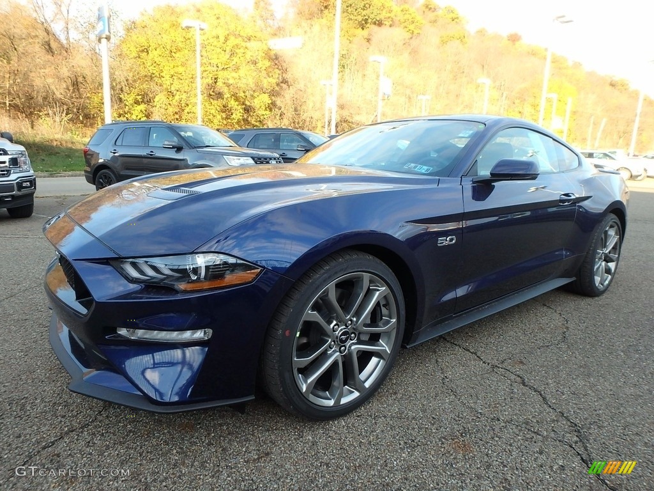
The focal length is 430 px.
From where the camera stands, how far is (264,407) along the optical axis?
2.10 metres

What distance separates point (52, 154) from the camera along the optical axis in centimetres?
1714

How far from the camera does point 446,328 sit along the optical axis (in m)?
2.49

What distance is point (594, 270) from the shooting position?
12.2ft

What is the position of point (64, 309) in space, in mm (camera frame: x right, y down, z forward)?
(-1120, 271, 1837)

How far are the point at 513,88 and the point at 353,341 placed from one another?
68362 millimetres

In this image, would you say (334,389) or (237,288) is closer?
(237,288)

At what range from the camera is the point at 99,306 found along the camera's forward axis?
1.62 metres

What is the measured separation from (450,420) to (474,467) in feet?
0.97

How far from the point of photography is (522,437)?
1.96 metres

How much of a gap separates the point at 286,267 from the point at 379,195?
69 cm

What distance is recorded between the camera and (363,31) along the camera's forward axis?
2280 inches

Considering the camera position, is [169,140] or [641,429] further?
[169,140]

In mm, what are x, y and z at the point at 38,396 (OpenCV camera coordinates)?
(-1439, 749, 2146)

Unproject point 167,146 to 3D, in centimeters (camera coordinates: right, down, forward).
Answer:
(-305, -190, 824)

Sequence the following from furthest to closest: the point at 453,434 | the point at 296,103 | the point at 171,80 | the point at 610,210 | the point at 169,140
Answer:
the point at 296,103, the point at 171,80, the point at 169,140, the point at 610,210, the point at 453,434

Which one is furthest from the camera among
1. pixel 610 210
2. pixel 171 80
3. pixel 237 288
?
pixel 171 80

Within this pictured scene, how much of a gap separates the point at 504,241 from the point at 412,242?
33.9 inches

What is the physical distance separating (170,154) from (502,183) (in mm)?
7142

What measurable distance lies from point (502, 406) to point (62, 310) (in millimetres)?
2133

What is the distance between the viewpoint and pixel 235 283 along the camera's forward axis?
5.44ft

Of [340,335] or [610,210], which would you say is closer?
[340,335]

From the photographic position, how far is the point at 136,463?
171 centimetres
